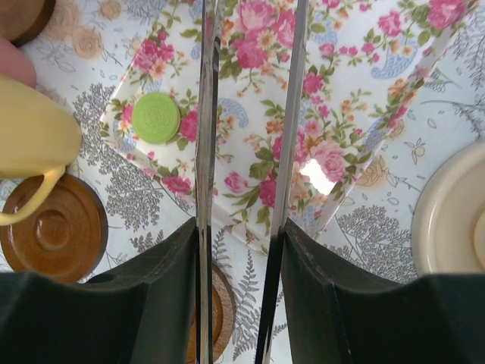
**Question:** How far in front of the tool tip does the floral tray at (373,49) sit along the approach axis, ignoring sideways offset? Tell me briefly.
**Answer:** 15 cm along the approach axis.

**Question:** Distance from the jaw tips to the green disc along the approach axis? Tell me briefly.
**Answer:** 13 cm or so.

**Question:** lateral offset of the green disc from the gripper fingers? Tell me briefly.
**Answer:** Estimate: 7 cm to the left.

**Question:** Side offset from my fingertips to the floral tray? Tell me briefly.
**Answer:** Maybe 10 cm to the right.

